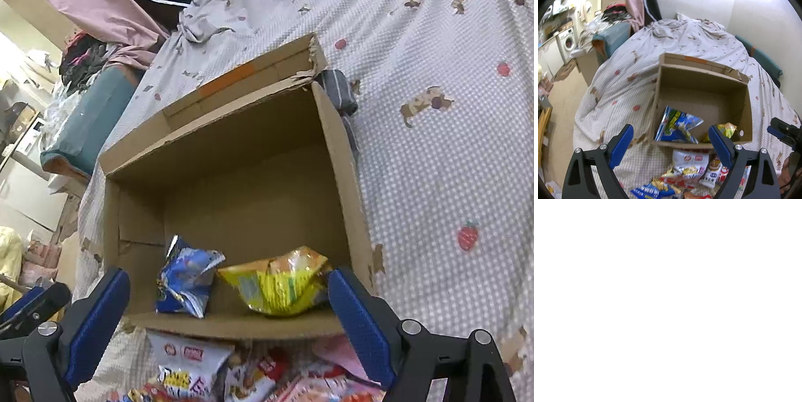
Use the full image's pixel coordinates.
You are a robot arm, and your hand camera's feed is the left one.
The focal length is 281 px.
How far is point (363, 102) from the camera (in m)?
0.335
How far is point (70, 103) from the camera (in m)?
0.829
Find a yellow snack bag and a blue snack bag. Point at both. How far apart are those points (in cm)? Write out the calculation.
Yellow snack bag: pixel (279, 279), depth ≈ 22.1 cm
Blue snack bag: pixel (188, 277), depth ≈ 29.1 cm
Gap in the image plane ≈ 8.7 cm
Depth gap = 29.1 − 22.1 = 7.0 cm
Distance = √(gap in the image plane² + depth gap²) = √(8.7² + 7.0²) = 11.2 cm
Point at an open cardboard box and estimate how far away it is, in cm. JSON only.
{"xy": [231, 146], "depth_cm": 29.3}
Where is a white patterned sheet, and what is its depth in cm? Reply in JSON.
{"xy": [468, 146], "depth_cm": 20.5}
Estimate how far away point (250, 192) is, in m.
0.331
